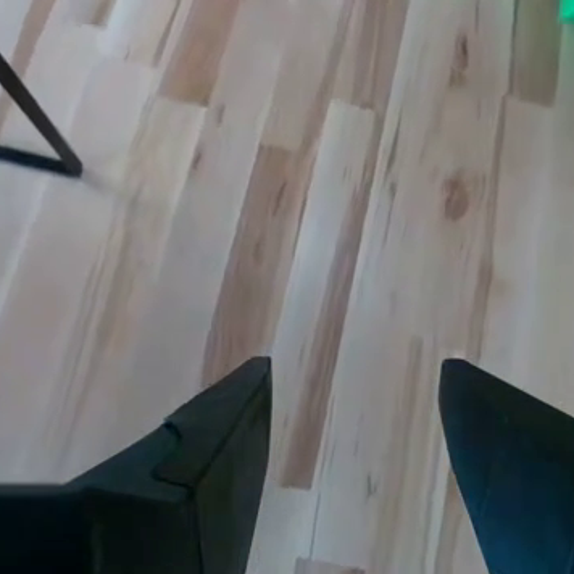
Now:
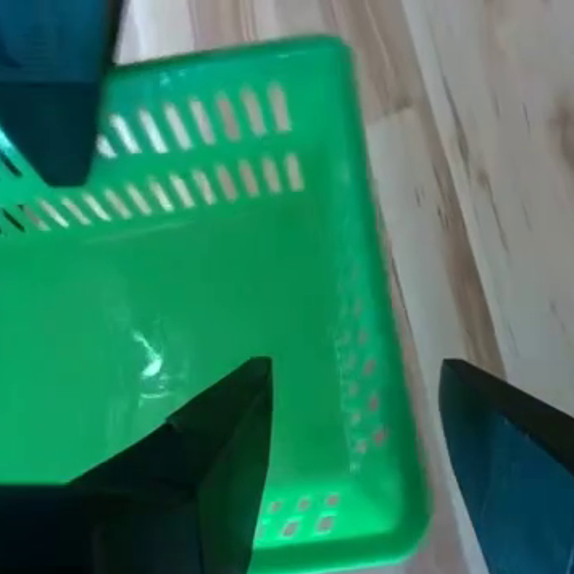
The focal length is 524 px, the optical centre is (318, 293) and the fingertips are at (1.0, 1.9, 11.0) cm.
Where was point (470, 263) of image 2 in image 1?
[357, 240]
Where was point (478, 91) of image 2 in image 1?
[417, 134]
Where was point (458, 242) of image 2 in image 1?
[356, 220]
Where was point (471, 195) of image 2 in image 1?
[380, 195]
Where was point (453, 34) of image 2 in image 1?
[420, 88]
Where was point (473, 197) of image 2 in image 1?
[380, 197]
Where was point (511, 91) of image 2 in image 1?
[435, 148]
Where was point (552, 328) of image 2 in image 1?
[387, 306]
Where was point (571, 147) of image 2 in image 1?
[451, 202]
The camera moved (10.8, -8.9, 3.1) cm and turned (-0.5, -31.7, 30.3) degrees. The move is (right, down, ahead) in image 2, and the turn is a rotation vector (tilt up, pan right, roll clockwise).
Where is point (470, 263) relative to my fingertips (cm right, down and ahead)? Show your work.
Same point in image 1: (357, 240)
Lens distortion: small
Without the rotation = (357, 240) rotated by (0.5, 31.7, -30.3) degrees = (636, 122)
Disparity in x = 636 − 470 = 166 px
Pixels from centre = 636 − 318 = 318 px
Depth = (focal length × move right − pixels from centre × move ahead) / disparity = (524 × 10.8 − 318 × 3.1) / 166 = (5659.2 − 985.8) / 166 = 4673.4 / 166 = 28.2 cm
Right of the camera = (x − centre x) × depth / focal length = (470 − 318) × 28.2 / 524 = 8.2 cm
Down from the camera = (y − centre y) × depth / focal length = (263 − 293) × 28.2 / 524 = -1.6 cm
From the fingertips = (right, down, depth) − fingertips = (8.2, -1.6, 28.2) − (1.0, 1.9, 11.0) = (7.2, -3.5, 17.2) cm
Would closing now pinch that exact spot? no
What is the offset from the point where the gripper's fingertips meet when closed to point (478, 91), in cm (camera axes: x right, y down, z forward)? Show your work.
Same point in image 1: (417, 134)
Lens distortion: small
Without the rotation = (417, 134) rotated by (0.5, 31.7, -30.3) degrees = (639, -35)
Disparity in x = 639 − 478 = 161 px
Pixels from centre = 639 − 318 = 321 px
Depth = (focal length × move right − pixels from centre × move ahead) / disparity = (524 × 10.8 − 321 × 3.1) / 161 = (5659.2 − 995.1) / 161 = 4664.1 / 161 = 29.0 cm
Right of the camera = (x − centre x) × depth / focal length = (478 − 318) × 29.0 / 524 = 8.9 cm
Down from the camera = (y − centre y) × depth / focal length = (91 − 293) × 29.0 / 524 = -11.2 cm
From the fingertips = (right, down, depth) − fingertips = (8.9, -11.2, 29.0) − (1.0, 1.9, 11.0) = (7.9, -13.1, 18.0) cm
Would closing now pinch that exact spot? no
